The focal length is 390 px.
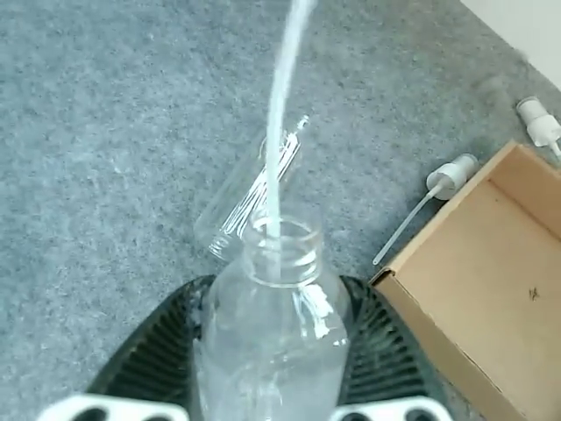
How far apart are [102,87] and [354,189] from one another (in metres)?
0.20

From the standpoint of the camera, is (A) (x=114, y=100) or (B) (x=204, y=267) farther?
(A) (x=114, y=100)

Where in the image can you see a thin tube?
[279,132]

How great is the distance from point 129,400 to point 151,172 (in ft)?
0.71

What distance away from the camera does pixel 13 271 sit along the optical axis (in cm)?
22.6

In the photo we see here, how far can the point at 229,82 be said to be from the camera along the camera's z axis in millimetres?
319

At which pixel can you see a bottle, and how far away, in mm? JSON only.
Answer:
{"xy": [271, 360], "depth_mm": 103}

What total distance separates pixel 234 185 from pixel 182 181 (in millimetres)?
35

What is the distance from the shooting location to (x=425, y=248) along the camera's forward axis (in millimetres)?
277

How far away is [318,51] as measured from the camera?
0.34 m

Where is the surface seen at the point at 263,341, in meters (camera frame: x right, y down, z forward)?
(-0.007, 0.034, 0.102)

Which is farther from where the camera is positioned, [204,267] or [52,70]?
[52,70]

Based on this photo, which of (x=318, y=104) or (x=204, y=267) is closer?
(x=204, y=267)

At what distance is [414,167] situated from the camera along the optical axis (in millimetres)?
307

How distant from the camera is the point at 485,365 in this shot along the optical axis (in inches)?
9.63

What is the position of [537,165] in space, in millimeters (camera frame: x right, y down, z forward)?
(171, -31, 275)

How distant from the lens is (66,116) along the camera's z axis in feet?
0.92

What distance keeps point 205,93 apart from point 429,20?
24.0cm

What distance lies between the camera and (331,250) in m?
0.27
